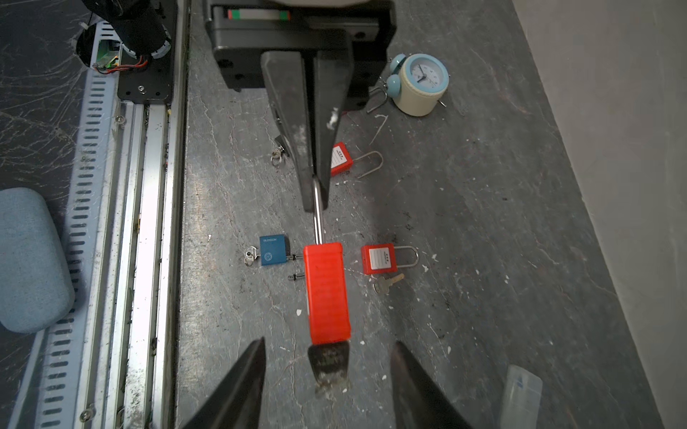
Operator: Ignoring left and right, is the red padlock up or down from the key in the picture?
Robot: up
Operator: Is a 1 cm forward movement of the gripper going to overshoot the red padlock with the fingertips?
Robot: Nope.
